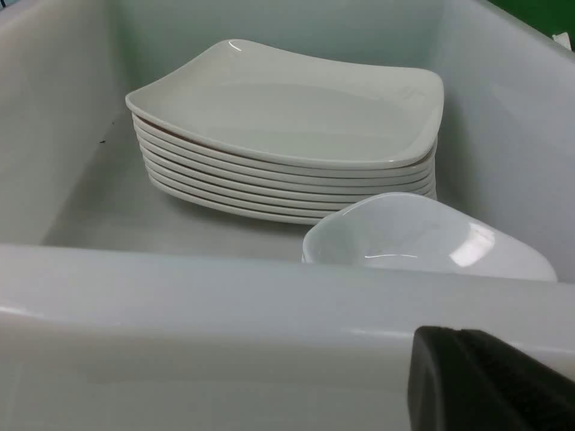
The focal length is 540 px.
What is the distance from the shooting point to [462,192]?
49.2 centimetres

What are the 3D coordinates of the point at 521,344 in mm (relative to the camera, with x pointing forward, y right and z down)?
(141, 59, 33)

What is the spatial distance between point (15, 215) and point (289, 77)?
0.297 metres

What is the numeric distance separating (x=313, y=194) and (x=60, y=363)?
257 millimetres

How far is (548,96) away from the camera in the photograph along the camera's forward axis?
38.7 centimetres

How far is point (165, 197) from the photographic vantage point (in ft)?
1.499

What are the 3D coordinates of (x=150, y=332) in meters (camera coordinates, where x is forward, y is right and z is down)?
(0.140, -0.036, 0.031)

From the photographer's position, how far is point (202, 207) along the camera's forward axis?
44.9 cm

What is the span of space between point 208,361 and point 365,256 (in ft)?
0.690

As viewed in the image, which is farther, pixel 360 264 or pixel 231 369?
pixel 360 264

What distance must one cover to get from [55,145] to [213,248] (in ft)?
0.506

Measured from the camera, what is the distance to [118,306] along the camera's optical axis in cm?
14.3

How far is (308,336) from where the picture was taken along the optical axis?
0.461ft

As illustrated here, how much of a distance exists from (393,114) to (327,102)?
6.2 cm

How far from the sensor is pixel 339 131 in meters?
0.457

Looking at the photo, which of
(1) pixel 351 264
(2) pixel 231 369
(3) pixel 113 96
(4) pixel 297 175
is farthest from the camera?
(3) pixel 113 96

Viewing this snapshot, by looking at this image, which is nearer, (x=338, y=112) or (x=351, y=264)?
(x=351, y=264)

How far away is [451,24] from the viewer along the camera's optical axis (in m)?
0.563

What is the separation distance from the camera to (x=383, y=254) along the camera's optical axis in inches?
13.62

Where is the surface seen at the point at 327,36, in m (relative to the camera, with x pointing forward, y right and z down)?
(0.588, 0.043, -0.192)

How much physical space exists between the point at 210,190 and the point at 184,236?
0.142ft

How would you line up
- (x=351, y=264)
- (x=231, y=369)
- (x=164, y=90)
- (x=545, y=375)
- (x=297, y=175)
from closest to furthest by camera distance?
(x=545, y=375)
(x=231, y=369)
(x=351, y=264)
(x=297, y=175)
(x=164, y=90)

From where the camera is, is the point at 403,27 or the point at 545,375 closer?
the point at 545,375
